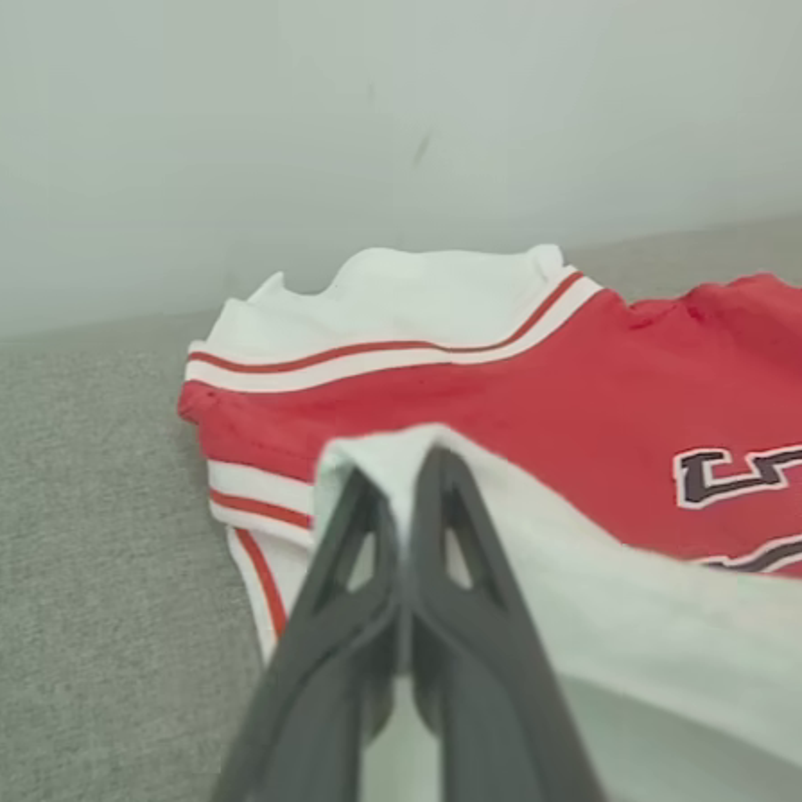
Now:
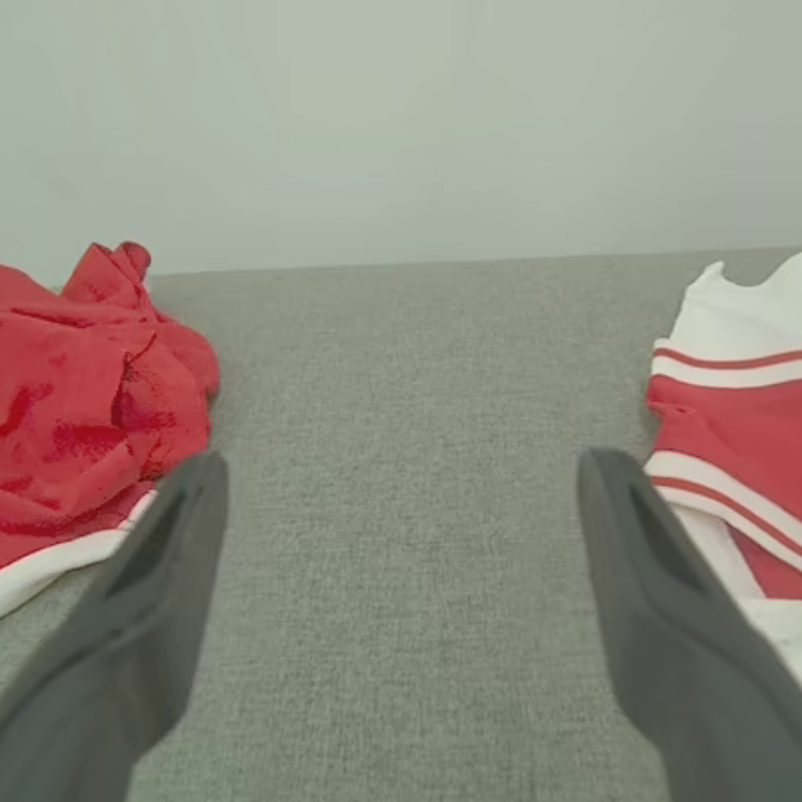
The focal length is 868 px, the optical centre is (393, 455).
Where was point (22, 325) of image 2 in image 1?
out of view
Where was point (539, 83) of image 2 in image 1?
out of view
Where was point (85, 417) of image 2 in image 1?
out of view
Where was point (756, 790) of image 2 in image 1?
on the gripper
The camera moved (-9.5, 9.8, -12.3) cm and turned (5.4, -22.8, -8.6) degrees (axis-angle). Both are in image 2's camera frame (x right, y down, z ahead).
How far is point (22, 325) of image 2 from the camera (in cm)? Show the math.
In image 1: out of view, so can't triangulate
Depth by eye ≈ 32.0 cm
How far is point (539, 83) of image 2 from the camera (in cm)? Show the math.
In image 1: out of view, so can't triangulate
Depth by eye ≈ 58.6 cm
